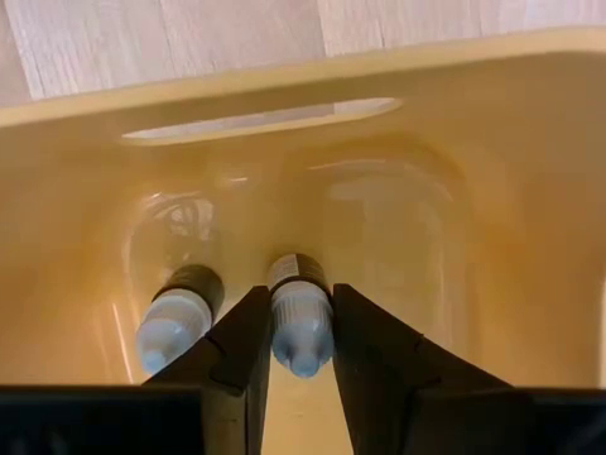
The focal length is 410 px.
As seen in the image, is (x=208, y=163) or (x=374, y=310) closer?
(x=374, y=310)

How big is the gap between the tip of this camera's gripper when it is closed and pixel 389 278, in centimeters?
3.9

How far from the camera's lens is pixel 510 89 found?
2.70 inches

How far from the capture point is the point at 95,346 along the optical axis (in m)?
0.12

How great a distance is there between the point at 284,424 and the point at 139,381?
0.05 m

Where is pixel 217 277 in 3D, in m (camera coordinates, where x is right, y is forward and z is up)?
(-0.028, 0.131, -0.016)

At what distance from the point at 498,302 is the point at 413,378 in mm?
75

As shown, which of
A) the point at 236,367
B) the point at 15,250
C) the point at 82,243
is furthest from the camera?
the point at 82,243

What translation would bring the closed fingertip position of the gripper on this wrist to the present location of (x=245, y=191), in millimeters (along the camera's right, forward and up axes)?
(-19, 19, 32)

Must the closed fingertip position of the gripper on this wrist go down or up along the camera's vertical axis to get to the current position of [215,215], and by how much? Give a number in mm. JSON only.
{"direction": "up", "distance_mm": 24}

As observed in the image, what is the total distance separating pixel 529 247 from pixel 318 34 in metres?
0.08

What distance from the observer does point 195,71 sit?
0.12 metres

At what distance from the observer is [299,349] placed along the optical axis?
9.1cm

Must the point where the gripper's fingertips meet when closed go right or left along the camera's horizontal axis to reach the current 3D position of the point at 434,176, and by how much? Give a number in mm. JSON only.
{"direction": "right", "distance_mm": 41}

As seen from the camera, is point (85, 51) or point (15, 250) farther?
point (85, 51)

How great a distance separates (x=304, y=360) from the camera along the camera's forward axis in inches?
3.56

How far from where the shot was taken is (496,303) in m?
0.12

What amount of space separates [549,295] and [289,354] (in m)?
0.06

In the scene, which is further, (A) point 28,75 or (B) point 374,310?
(A) point 28,75

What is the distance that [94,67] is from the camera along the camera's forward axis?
121 mm

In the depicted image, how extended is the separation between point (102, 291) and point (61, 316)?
1.8 cm

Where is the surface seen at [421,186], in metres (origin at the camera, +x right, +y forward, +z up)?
(0.037, 0.133, 0.013)

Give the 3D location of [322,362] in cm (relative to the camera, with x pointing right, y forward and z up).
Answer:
(0.4, 9.4, -3.1)

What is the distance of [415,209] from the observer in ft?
0.44

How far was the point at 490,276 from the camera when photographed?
0.13 meters

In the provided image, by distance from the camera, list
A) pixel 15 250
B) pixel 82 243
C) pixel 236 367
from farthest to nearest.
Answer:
1. pixel 82 243
2. pixel 15 250
3. pixel 236 367

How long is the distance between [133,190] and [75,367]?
0.181 ft
